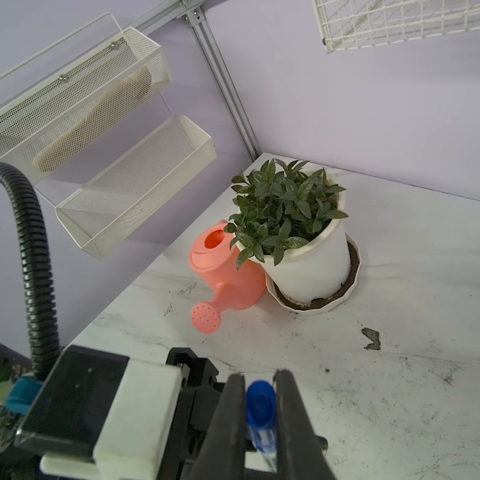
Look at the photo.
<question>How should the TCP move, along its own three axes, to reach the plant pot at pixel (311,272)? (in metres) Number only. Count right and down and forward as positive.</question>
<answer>(0.071, 0.119, 0.245)</answer>
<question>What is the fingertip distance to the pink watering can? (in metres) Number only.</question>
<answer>0.347</answer>
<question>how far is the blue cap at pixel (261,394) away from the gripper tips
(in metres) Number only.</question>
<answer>0.013</answer>
